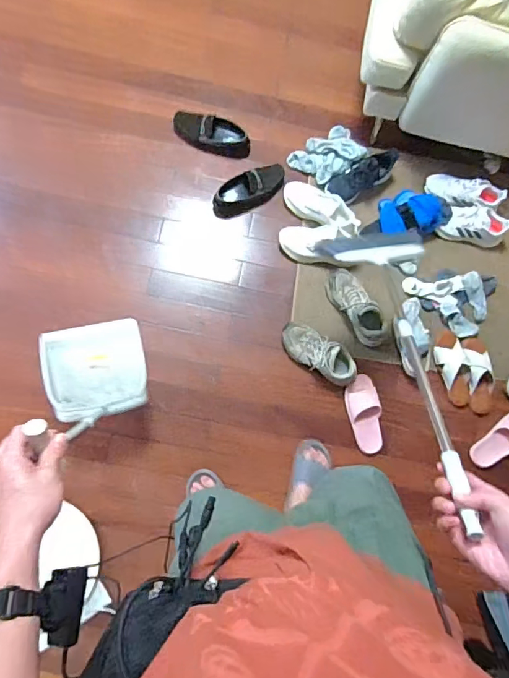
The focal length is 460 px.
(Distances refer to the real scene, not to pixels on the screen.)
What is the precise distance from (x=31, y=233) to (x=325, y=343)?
3.655 ft

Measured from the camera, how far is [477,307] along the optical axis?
171.5 cm

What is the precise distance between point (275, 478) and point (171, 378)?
488mm

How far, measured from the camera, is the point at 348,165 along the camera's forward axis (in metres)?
1.715

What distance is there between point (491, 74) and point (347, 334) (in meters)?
0.989

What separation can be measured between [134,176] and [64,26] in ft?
2.278

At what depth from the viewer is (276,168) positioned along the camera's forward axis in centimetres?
169.8

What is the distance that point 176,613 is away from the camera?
46.5cm

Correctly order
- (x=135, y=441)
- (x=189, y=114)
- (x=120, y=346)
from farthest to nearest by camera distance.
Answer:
(x=189, y=114), (x=135, y=441), (x=120, y=346)

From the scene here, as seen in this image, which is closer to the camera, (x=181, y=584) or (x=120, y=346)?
(x=181, y=584)

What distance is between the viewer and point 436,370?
164.7 cm

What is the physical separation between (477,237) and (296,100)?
91.4 centimetres

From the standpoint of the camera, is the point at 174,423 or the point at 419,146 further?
the point at 419,146

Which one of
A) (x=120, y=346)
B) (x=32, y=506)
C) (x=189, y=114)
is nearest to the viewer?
(x=32, y=506)

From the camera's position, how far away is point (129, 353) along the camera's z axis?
1.339 metres

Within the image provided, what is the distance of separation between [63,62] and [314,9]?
1.029 meters

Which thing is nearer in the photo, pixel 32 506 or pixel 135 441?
pixel 32 506

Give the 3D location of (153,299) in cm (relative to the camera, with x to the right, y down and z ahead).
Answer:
(-34.9, -13.6, 158.0)

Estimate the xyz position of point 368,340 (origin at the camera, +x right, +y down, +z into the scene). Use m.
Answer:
(0.408, 0.006, 1.634)

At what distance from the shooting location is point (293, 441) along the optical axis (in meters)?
1.573

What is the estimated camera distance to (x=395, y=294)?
1.685 meters

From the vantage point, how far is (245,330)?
1649 millimetres

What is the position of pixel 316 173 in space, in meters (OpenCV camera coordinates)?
(0.233, -0.628, 1.734)
